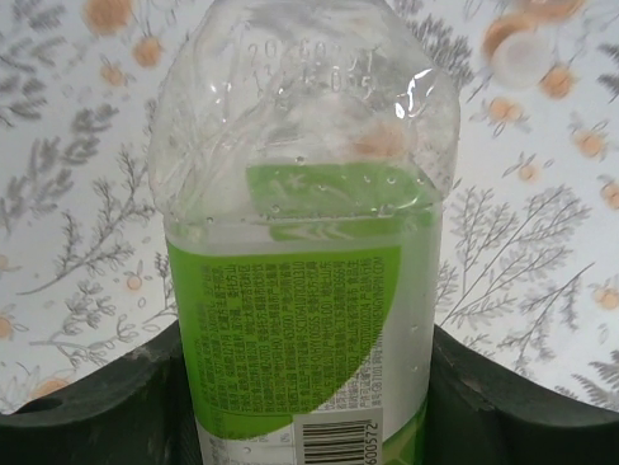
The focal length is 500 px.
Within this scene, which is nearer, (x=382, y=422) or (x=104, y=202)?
(x=382, y=422)

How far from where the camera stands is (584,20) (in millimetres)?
307

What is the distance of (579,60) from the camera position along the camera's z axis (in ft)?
1.006

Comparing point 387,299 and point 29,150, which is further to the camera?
point 29,150

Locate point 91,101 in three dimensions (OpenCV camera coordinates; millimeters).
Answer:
(-139, -84, 318)

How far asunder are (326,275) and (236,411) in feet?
0.107

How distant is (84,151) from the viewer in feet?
1.043

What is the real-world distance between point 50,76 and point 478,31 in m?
0.272

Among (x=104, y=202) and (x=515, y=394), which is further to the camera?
(x=104, y=202)

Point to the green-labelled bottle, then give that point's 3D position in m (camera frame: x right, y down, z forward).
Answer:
[299,327], at (-0.002, 0.016, 0.084)

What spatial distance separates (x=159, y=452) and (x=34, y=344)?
282 millimetres

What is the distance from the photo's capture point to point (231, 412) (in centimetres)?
9.2

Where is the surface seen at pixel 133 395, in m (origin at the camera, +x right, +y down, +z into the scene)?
(-0.027, 0.025, 0.075)

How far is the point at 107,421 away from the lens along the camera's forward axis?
6.5 cm

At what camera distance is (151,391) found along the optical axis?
3.23 inches

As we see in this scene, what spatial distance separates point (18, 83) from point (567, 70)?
1.137ft

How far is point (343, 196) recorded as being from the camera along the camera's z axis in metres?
0.078

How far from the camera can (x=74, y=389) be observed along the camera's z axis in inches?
3.16
